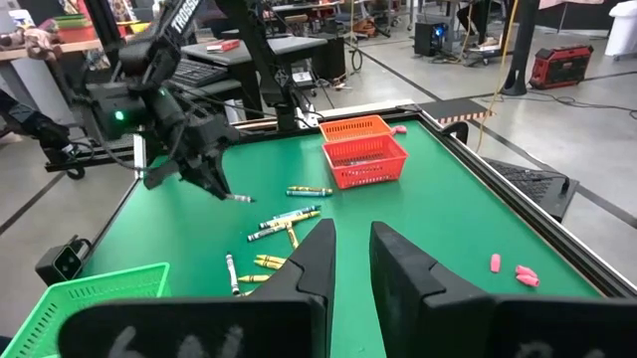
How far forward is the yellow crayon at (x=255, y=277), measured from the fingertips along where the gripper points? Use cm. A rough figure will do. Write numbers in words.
Twenty-eight centimetres.
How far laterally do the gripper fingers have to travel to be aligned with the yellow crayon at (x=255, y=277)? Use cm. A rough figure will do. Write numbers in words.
Left eleven centimetres.
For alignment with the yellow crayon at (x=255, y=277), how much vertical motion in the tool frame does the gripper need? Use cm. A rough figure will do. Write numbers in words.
Down twenty-five centimetres.
